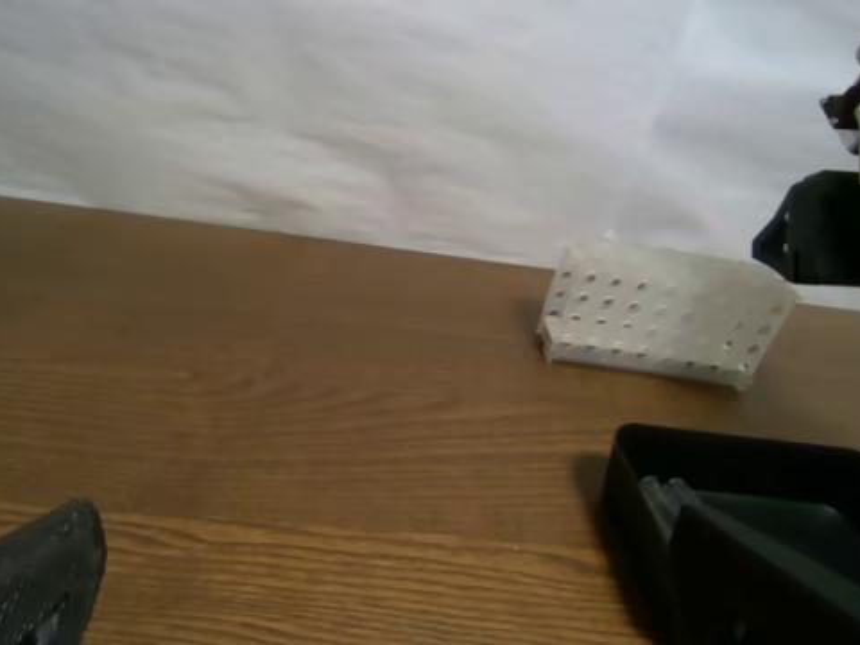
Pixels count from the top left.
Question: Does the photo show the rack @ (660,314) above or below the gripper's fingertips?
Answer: above

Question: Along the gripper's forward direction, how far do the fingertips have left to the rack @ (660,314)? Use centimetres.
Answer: 36.2

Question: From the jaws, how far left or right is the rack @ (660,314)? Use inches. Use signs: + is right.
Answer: +8.5

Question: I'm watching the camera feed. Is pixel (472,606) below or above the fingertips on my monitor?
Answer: below

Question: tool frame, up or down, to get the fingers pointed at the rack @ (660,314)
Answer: down

